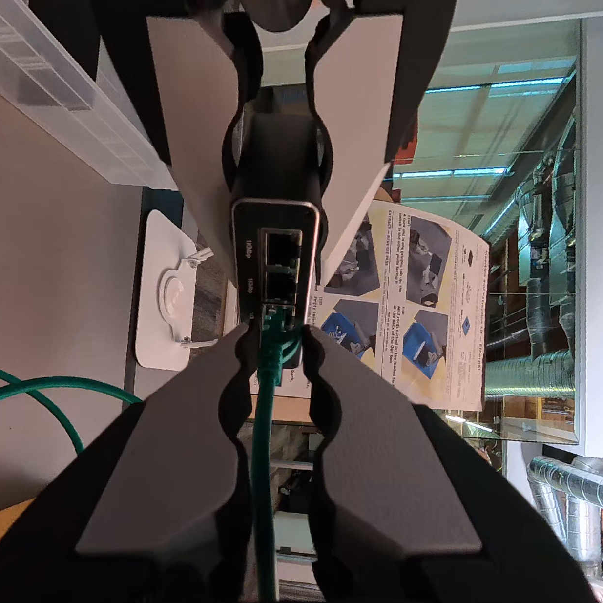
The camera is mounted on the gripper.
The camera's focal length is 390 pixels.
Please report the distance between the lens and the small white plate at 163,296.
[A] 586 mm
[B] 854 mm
A
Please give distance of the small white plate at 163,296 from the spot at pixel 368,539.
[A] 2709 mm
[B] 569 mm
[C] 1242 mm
B
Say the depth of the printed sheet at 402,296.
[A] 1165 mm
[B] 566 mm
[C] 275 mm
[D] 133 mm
B
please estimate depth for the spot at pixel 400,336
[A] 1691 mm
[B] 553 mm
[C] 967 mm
B
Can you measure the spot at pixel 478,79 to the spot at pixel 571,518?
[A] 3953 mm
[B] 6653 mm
A
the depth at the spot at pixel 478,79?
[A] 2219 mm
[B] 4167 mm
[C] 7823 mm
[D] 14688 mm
B
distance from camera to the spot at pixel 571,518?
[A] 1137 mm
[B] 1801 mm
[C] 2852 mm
C
